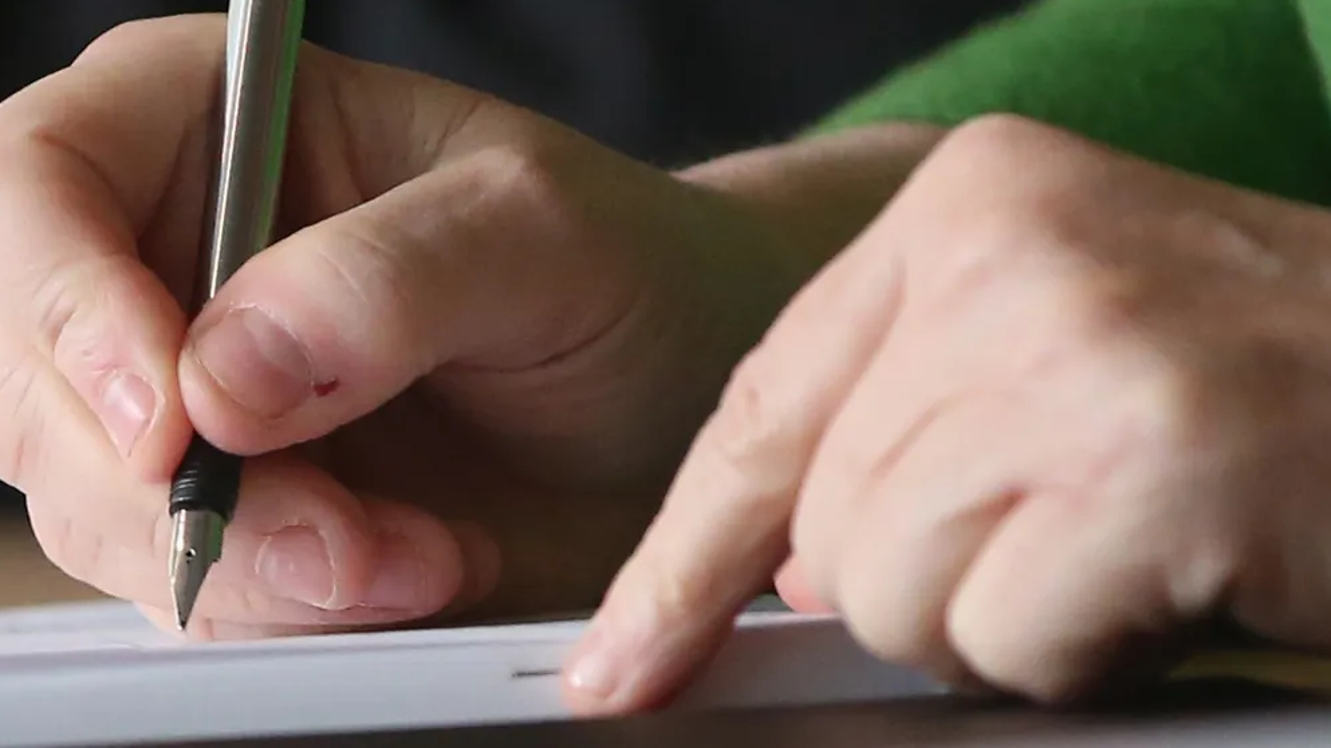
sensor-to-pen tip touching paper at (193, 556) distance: 34.3 centimetres.
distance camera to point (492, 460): 42.1 centimetres.
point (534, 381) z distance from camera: 39.9 centimetres.
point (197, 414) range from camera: 34.7 centimetres.
